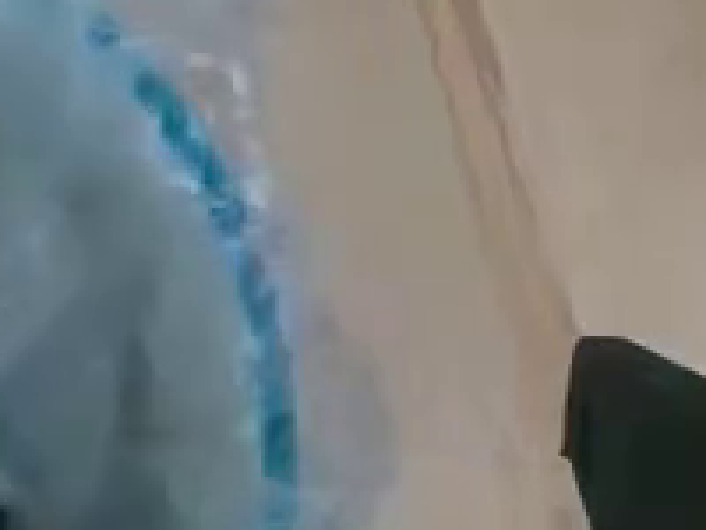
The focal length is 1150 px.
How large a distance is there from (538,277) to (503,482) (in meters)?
0.03

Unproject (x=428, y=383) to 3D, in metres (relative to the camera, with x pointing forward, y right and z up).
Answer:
(0.189, 0.011, -0.019)

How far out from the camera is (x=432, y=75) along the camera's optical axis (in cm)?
19.5

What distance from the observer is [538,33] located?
201 mm

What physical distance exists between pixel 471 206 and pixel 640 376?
0.10 m

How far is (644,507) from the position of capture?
9.8 centimetres

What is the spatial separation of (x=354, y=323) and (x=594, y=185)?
4.8 centimetres

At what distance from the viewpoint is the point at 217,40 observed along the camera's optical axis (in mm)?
185

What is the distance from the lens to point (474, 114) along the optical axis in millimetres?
197

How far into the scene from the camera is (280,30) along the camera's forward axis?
0.19 m

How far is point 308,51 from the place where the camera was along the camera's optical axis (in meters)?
0.19

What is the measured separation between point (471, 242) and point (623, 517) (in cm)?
9.6

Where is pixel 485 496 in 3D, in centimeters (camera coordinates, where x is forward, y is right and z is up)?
(18.9, 2.0, -3.6)

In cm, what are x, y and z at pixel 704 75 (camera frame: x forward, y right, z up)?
(20.7, 6.0, 3.3)

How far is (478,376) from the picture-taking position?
19.2 cm

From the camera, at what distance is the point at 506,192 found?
0.20m
